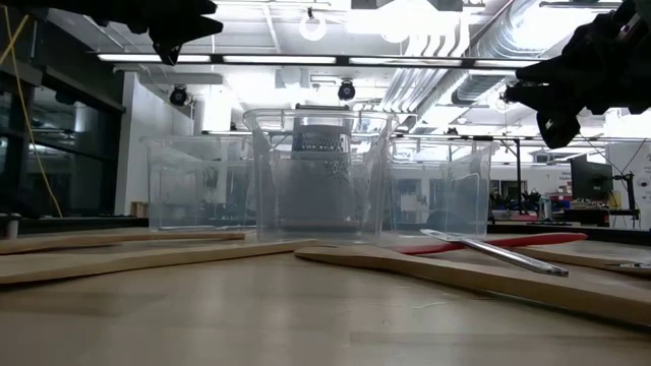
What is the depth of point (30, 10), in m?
0.37
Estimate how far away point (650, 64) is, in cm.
35.5
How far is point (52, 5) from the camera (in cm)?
38.2
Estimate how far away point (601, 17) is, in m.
0.38
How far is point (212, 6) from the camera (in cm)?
37.2
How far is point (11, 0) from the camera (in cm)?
39.4
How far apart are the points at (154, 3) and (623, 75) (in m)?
0.51
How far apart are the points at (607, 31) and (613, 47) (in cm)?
5.9
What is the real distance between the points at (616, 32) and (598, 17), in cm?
3.0
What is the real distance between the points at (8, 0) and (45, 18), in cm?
5.0
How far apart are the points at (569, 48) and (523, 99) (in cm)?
10.8
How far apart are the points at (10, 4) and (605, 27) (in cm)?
71.2
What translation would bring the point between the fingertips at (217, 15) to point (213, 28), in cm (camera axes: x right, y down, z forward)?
-0.9, 1.0, 1.3
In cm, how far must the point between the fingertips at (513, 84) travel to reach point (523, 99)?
2.3
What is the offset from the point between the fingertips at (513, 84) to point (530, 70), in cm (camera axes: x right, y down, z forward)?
0.9, -1.1, -1.8
